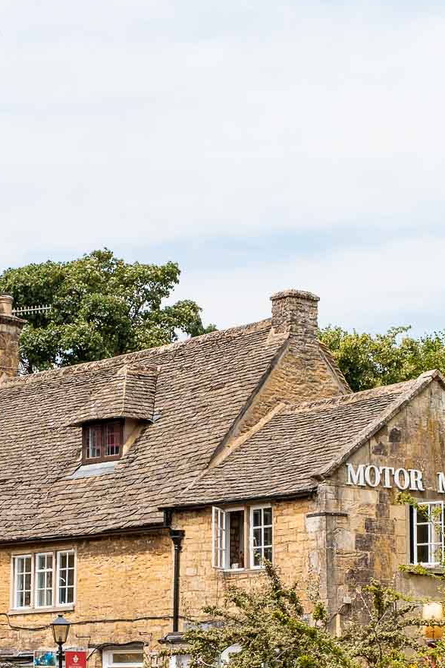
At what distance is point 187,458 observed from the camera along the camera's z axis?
32.7 m

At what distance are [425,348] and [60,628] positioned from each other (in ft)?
81.3

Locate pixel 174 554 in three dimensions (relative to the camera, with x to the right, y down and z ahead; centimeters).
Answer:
(-90, 419, 3078)

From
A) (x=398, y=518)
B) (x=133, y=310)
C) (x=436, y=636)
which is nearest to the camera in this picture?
(x=436, y=636)

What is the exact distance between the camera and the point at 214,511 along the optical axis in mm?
30296

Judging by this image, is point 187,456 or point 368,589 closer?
point 368,589

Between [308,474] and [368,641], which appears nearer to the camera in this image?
[368,641]

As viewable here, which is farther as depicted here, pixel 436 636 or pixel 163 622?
pixel 163 622

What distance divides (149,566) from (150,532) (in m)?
0.66

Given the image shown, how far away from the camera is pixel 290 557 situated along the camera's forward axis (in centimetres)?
2928

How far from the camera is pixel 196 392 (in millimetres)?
35318

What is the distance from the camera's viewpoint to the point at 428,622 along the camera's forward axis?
2488cm

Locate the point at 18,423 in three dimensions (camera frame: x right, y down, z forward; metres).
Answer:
(-4.91, 2.15, 39.02)

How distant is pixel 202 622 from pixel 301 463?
14.1 feet

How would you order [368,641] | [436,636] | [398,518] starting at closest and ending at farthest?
1. [368,641]
2. [436,636]
3. [398,518]

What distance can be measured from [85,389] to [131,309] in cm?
1779

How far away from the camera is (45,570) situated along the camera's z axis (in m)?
33.5

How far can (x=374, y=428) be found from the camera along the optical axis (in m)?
30.1

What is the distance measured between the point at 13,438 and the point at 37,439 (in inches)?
43.4

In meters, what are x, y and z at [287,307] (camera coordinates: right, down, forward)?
(1.38, -0.56, 34.95)

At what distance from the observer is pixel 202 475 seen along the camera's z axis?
31.7 metres

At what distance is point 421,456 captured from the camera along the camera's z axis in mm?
31448

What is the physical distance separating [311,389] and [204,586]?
6.55 m
